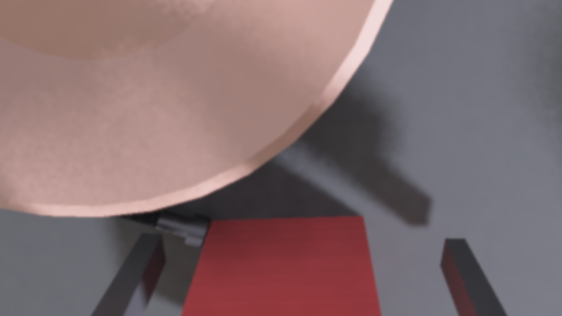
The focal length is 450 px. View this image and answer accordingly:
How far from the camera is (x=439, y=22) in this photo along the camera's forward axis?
0.11 meters

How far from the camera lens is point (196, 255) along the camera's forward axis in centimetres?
14.7

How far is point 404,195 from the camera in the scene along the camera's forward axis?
0.435 ft

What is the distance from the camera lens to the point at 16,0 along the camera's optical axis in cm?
10.9

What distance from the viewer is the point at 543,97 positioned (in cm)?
11.6

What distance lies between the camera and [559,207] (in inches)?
5.17

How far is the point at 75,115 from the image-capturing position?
0.12 meters

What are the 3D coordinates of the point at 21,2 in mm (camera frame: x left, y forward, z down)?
(60, 109, -36)

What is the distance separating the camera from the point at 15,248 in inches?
5.88

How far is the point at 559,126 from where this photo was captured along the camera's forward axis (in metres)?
0.12
